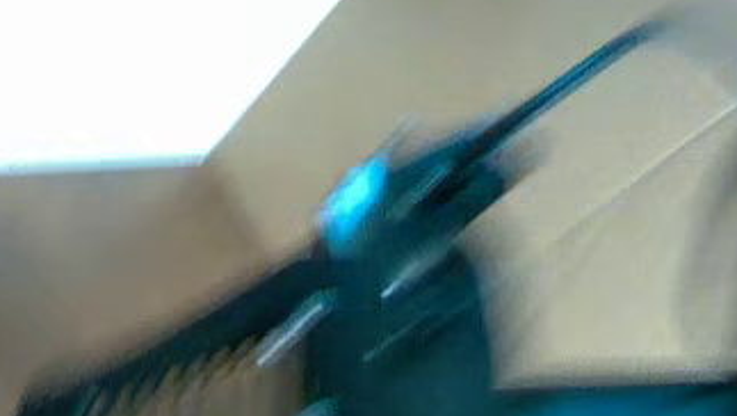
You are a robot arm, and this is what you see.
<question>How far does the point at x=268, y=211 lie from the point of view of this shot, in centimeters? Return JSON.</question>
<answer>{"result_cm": 107.1}</answer>
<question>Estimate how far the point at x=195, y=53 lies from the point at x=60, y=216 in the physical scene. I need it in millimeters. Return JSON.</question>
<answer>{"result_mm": 249}</answer>
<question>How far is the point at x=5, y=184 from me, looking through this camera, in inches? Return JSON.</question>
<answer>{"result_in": 30.5}</answer>
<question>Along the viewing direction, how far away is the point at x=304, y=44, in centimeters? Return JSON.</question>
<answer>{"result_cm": 101.9}</answer>
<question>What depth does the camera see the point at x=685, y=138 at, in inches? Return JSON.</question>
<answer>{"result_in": 32.2}</answer>
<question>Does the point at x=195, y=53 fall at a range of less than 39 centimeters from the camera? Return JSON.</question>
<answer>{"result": false}</answer>
